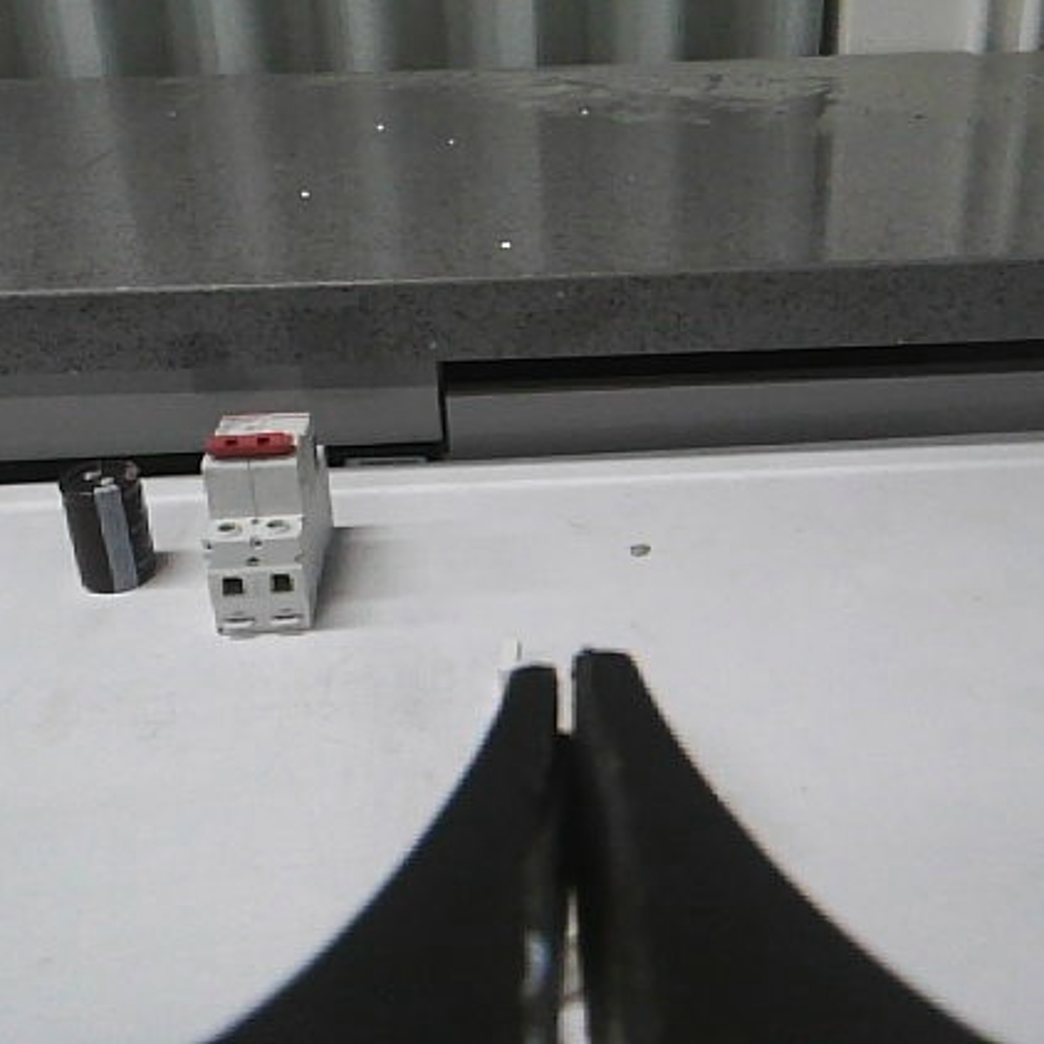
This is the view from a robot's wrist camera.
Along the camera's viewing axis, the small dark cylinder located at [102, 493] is 47.2 cm out.
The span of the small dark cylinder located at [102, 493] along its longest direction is 5.3 cm.
